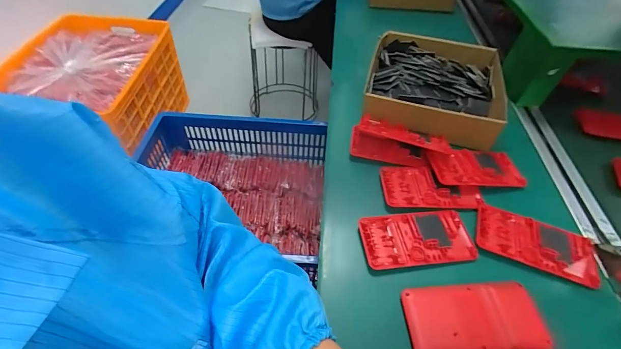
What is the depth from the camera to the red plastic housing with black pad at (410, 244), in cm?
34.2
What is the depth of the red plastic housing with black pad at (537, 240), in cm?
33.8
